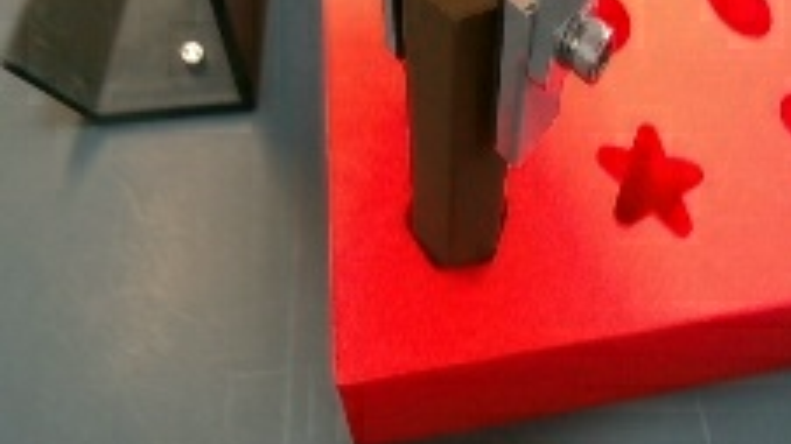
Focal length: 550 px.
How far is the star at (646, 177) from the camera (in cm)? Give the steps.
Real size: about 3.0 cm
Edges: (608, 169), (693, 187)
Size in pixels = sqrt((693 - 608)^2 + (187 - 169)^2) = 87 px
Depth = focal length * real size / size in pixels = 550 * 3.0 / 87 = 19.0 cm
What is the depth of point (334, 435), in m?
0.201
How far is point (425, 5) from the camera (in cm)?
12.1
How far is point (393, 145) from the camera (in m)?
0.201
